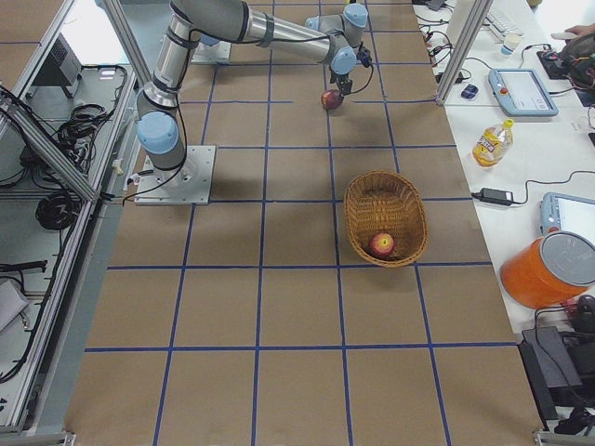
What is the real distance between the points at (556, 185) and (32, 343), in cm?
232.2
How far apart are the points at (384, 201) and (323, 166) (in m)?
0.257
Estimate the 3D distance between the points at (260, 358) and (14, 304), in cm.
138.6
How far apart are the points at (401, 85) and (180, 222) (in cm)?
106.3
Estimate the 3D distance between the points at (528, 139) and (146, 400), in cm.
164.0
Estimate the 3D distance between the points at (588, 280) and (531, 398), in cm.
34.2
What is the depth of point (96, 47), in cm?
285.3
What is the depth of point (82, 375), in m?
0.909
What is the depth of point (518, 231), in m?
1.200
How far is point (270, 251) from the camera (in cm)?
108.7
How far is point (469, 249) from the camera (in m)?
1.082
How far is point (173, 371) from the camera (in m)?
0.916
